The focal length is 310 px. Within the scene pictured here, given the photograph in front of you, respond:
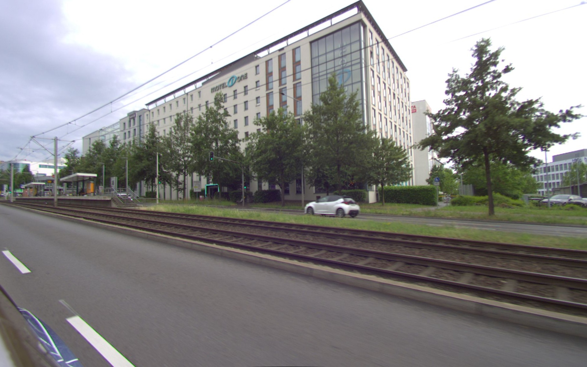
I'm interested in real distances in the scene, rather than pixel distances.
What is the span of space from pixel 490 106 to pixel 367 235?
1361 centimetres

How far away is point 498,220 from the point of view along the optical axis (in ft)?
62.7

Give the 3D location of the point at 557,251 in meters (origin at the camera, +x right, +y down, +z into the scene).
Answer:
(6.68, 1.68, 7.60)

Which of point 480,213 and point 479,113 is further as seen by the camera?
point 480,213

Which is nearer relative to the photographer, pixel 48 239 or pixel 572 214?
pixel 48 239

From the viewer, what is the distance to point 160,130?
72.8 meters

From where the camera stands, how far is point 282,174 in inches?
1332

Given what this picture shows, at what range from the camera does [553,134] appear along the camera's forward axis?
1795 cm

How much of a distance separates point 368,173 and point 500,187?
24457 mm

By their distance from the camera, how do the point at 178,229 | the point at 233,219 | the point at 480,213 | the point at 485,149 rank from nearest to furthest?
the point at 178,229
the point at 233,219
the point at 485,149
the point at 480,213

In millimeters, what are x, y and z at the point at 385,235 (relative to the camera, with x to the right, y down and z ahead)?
(3319, 1795, 10519)

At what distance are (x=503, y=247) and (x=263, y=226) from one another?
9.07m

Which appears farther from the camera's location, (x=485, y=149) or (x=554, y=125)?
(x=485, y=149)

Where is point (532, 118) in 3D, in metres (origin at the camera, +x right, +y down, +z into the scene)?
(15.56, -3.98, 19.46)

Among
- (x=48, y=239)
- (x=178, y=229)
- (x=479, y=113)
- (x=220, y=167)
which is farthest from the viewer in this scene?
(x=220, y=167)

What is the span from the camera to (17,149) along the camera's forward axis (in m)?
31.1

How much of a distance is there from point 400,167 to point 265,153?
14.2 m

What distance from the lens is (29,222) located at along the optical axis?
1490 centimetres

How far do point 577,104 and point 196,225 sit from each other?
857 inches

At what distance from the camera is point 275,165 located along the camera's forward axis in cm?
3178

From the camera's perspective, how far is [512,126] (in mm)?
20418

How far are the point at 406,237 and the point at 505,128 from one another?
11808 millimetres

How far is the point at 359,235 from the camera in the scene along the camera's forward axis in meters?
11.1
